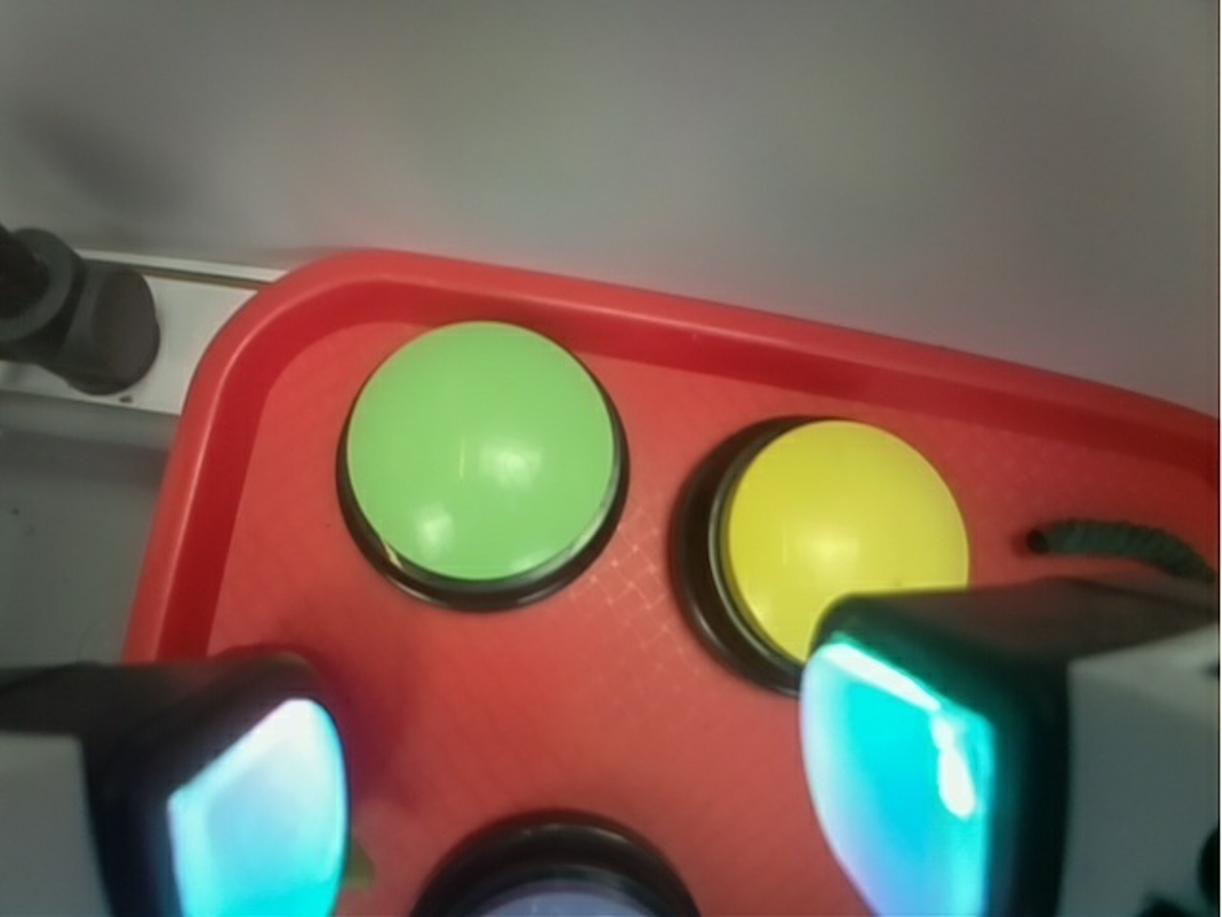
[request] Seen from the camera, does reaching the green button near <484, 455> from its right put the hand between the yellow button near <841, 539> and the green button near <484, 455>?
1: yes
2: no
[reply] 1
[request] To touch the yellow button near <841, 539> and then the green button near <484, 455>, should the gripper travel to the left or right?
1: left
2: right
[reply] 1
